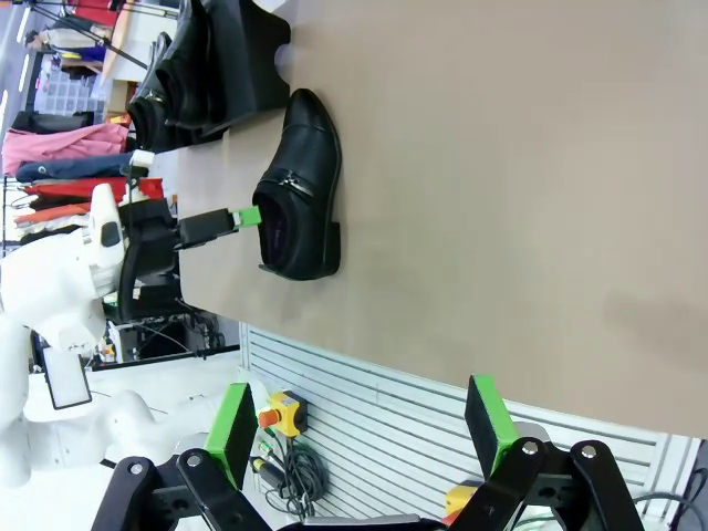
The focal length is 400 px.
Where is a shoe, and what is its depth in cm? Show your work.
Position in the image: (300, 183)
Endpoints: (258, 184), (336, 185)
Size in the image = sqrt((336 - 258)^2 + (185 - 184)^2) = 78 px
Actual size ≈ 10.3 cm
Distance = focal length * actual size / size in the image = 400 * 10.3 / 78 = 52.8 cm
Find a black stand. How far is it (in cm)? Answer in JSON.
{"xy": [249, 66], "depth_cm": 54.3}
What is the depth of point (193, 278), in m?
0.948
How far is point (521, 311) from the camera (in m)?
0.359
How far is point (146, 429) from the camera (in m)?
0.768
